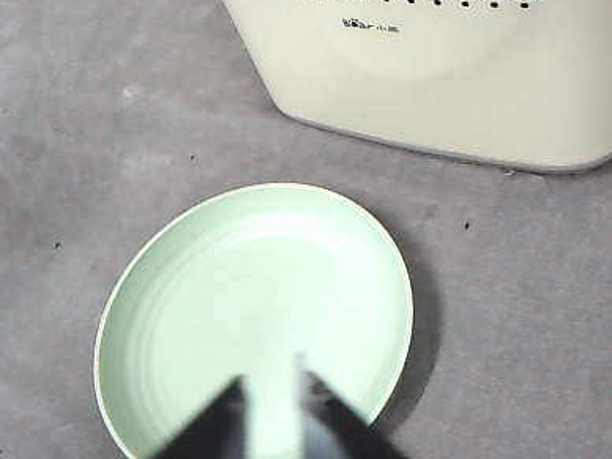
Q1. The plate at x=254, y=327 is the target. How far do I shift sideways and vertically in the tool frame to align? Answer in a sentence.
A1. Go 1.3 centimetres to the left and 12.6 centimetres down.

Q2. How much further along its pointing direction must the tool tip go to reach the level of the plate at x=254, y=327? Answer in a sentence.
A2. I'd say 27.3 centimetres.

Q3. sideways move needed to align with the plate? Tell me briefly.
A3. Roughly 1.3 centimetres to the left.

